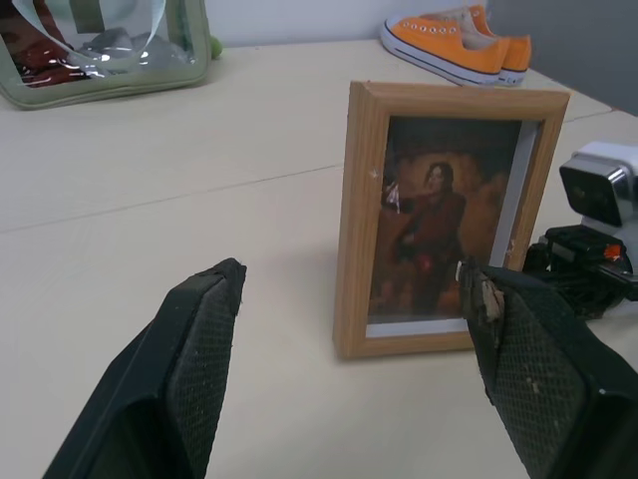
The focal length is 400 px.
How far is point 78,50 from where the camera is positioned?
16.79 inches

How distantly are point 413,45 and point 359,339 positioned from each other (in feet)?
2.01

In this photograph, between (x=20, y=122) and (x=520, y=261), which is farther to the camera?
(x=20, y=122)

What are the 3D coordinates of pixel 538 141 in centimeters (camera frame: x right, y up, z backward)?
(11.3, 5.1, -19.9)

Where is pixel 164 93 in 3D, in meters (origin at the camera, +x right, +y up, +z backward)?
(-0.192, 0.186, -0.491)

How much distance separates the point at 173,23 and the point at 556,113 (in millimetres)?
454

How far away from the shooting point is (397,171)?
0.649 ft

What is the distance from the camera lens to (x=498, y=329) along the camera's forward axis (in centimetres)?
8.1

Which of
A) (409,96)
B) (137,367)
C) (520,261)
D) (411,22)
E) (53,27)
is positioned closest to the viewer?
(137,367)

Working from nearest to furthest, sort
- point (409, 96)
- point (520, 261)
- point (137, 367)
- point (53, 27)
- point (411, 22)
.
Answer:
point (137, 367) → point (409, 96) → point (520, 261) → point (53, 27) → point (411, 22)

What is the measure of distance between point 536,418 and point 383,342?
0.17 metres

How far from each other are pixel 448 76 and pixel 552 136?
499 mm

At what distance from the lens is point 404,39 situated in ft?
2.27

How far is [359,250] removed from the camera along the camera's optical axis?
0.21 metres

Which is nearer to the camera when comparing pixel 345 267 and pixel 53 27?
pixel 345 267

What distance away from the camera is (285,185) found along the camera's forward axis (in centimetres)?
37.2

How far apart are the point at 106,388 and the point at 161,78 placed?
1.590 feet

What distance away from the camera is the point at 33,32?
0.40 m

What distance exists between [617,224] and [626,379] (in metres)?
0.22

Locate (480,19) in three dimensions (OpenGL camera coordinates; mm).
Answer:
(282, 383, -671)

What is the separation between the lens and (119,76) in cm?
44.6

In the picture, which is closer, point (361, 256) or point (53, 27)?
point (361, 256)

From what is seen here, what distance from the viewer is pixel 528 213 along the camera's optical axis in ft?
0.71
